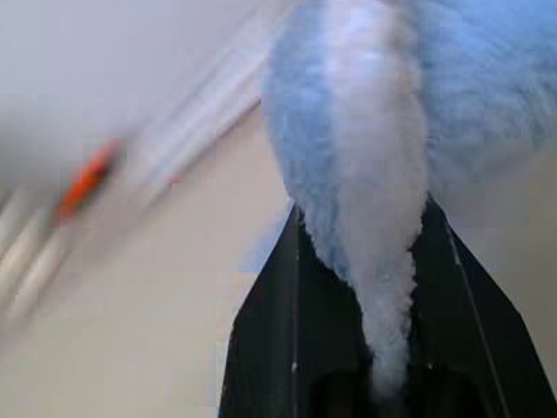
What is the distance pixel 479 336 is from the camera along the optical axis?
61 mm

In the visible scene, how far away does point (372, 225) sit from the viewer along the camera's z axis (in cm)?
6.5

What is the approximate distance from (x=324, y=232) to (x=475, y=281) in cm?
1.9

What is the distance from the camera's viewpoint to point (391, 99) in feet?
0.218

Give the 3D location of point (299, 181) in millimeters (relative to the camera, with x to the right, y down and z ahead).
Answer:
(3, -3, 68)

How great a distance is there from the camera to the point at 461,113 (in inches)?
3.14

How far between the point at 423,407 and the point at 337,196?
25 millimetres

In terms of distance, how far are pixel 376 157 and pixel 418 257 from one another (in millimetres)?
13

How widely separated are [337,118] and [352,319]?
23 millimetres

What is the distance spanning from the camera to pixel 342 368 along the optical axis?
0.190 ft

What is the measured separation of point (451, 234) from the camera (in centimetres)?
6.7

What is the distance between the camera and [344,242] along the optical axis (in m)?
0.065

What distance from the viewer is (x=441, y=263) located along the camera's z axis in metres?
0.065

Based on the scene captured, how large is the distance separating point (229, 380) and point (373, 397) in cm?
1.6

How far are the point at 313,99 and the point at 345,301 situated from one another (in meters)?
0.024

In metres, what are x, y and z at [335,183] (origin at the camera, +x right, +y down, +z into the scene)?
(0.007, -0.003, 0.065)

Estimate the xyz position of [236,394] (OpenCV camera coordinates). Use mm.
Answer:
(-4, 19, 60)

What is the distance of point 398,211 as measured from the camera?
65 millimetres
